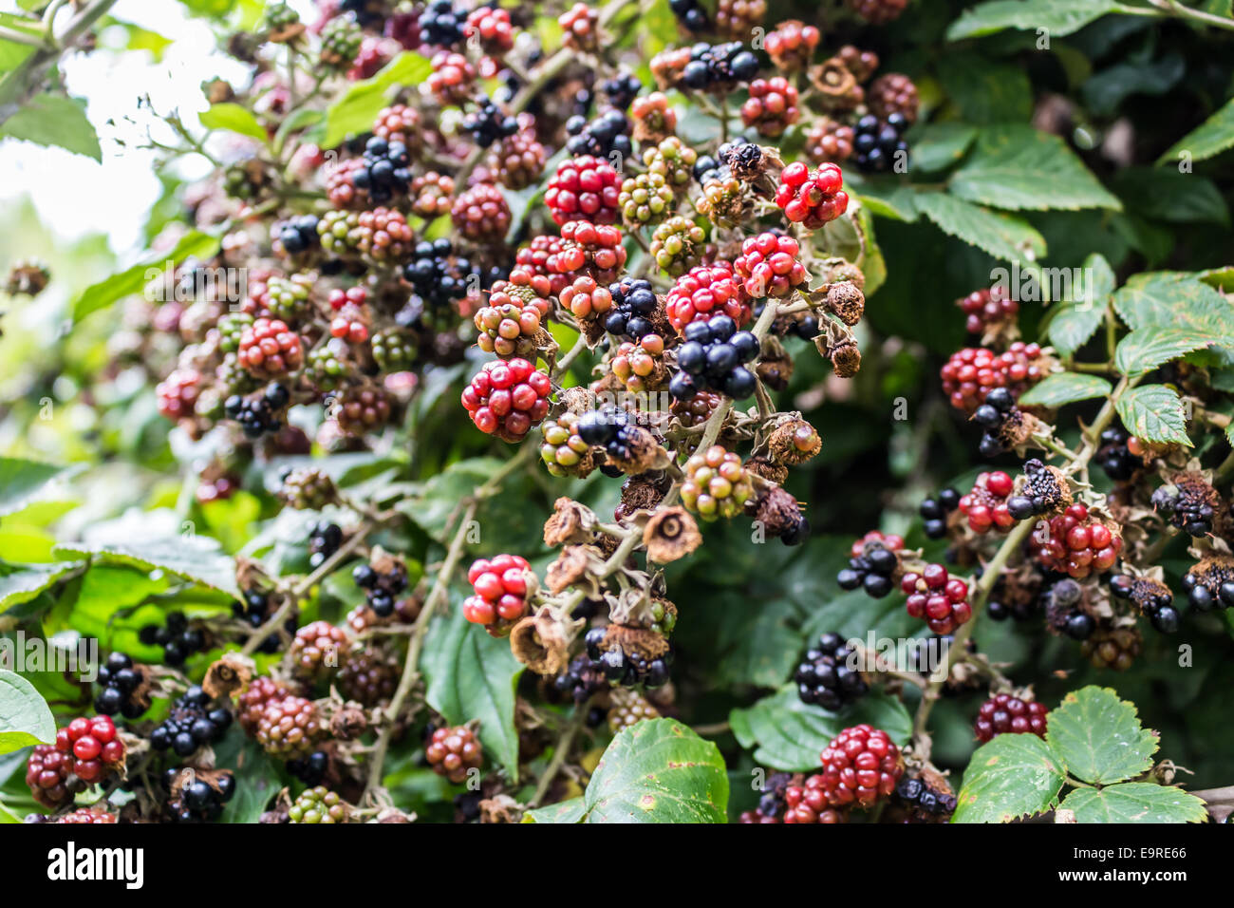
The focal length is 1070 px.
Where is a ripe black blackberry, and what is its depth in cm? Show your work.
Pixel: (626, 661)
Edges: (584, 643), (667, 678)
Size in the image = √((667 - 584)² + (678 - 643)²) = 90 px
Actual size ≈ 1.7 cm
Depth = focal length · actual size / size in the image = 1070 · 1.7 / 90 = 20.2 cm
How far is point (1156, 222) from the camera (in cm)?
31.3
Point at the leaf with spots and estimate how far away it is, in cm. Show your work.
Pixel: (658, 777)
Edges: (588, 784), (727, 773)
Size in the image = √((727 - 588)² + (784 - 773)²) = 139 px
Actual size ≈ 2.8 cm
Depth = focal length · actual size / size in the image = 1070 · 2.8 / 139 = 21.6 cm
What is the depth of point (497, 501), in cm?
27.5
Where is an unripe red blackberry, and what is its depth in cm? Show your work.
Pixel: (507, 398)
Edges: (468, 411), (551, 383)
Size in the image = √((551 - 468)² + (411 - 383)²) = 88 px
Actual size ≈ 1.6 cm
Depth = focal length · actual size / size in the image = 1070 · 1.6 / 88 = 19.5 cm
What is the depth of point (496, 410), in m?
0.193
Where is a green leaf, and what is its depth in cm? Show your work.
Pixel: (164, 558)
Edges: (58, 545), (233, 567)
Size in the image = √((233 - 58)² + (567 - 545)²) = 176 px
Actual size ≈ 4.4 cm
Depth = focal length · actual size / size in the image = 1070 · 4.4 / 176 = 26.8 cm
